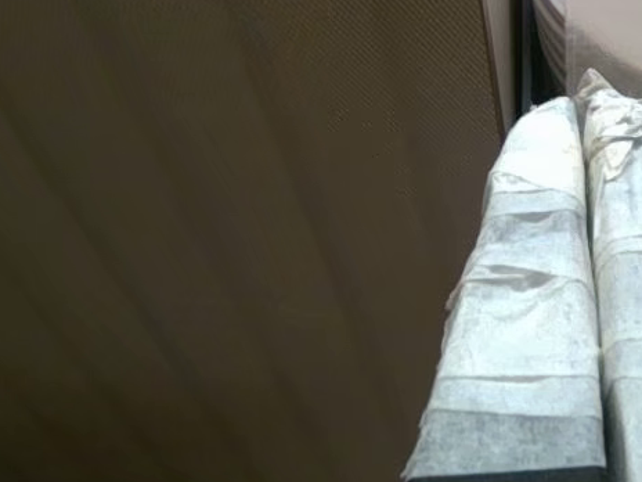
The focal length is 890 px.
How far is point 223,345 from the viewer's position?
1.382 ft

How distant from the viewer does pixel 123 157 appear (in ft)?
1.10

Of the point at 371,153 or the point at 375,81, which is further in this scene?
the point at 371,153

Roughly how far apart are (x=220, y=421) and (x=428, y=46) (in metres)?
0.27

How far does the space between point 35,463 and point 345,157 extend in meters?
0.31

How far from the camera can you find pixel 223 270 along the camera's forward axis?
0.38 meters

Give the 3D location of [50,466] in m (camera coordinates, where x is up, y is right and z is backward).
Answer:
(-0.122, -0.144, -0.539)

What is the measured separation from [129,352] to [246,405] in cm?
6.4

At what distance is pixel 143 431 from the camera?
1.618ft

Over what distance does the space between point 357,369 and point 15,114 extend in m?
0.18

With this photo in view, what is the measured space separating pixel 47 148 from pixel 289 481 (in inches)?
10.26

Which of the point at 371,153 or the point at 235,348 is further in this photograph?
the point at 235,348

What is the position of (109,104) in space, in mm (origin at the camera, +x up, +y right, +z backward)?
(47, -69, -315)

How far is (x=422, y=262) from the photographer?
35.5 cm

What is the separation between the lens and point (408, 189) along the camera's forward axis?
0.32 metres

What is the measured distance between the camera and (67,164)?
342 millimetres

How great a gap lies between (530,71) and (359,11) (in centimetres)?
14.6

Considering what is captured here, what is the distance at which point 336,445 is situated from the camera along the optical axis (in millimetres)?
481

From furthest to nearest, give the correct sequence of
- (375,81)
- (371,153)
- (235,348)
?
(235,348) > (371,153) > (375,81)

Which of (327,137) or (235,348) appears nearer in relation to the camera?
(327,137)

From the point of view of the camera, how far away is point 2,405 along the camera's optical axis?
0.49 meters

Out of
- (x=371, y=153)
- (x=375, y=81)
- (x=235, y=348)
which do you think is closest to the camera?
(x=375, y=81)

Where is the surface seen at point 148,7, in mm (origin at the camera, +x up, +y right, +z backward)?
(71, -51, -280)
